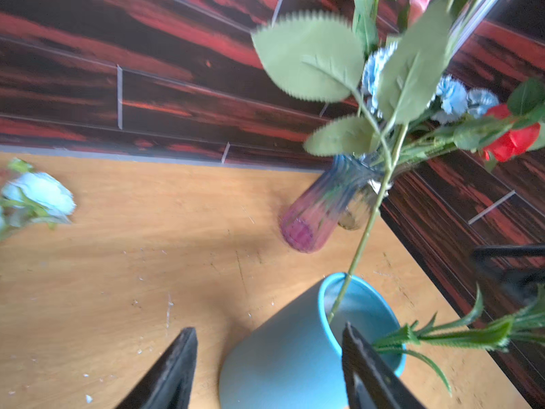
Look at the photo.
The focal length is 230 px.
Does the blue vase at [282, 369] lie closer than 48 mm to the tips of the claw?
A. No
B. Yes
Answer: A. No
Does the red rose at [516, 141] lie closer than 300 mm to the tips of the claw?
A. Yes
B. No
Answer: B. No
